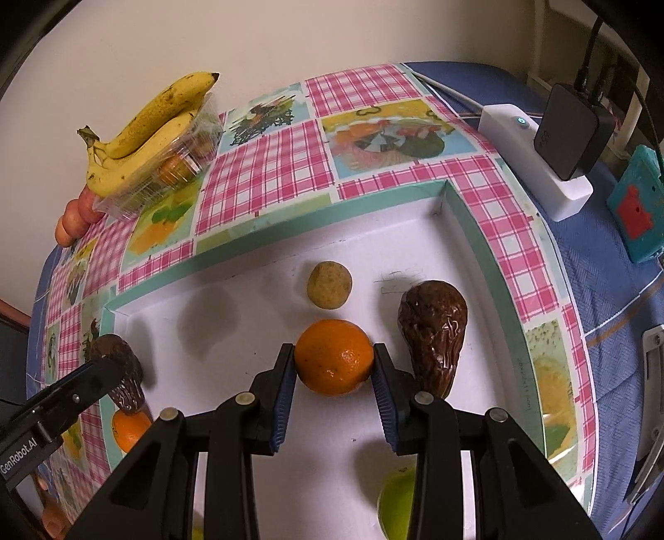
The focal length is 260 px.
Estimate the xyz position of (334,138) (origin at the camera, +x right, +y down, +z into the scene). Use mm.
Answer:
(4, -131, 199)

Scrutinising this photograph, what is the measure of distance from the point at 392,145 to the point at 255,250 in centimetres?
13.2

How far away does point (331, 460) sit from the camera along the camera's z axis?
113mm

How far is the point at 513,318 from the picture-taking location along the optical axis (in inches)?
3.70

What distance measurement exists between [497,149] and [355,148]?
0.414ft

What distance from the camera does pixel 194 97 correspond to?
0.189 metres

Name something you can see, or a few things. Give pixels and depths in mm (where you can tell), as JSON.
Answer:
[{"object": "orange", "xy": [334, 356], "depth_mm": 99}, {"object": "small yellowish fruit", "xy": [329, 285], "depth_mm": 125}, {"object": "clear container", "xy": [166, 179]}]

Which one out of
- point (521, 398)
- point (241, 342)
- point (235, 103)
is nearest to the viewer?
point (521, 398)

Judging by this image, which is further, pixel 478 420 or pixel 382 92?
pixel 382 92

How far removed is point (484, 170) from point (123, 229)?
398 mm

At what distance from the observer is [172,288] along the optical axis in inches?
6.59

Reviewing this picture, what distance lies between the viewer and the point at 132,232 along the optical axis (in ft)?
0.768

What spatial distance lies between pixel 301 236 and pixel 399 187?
0.063 meters

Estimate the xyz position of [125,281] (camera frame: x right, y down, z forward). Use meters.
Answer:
(-0.214, -0.004, 0.203)

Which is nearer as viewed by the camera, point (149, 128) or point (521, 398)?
point (521, 398)

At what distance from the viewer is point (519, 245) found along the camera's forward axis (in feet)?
0.421

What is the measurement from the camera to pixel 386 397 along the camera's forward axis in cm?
8.4

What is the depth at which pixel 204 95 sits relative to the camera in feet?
0.666
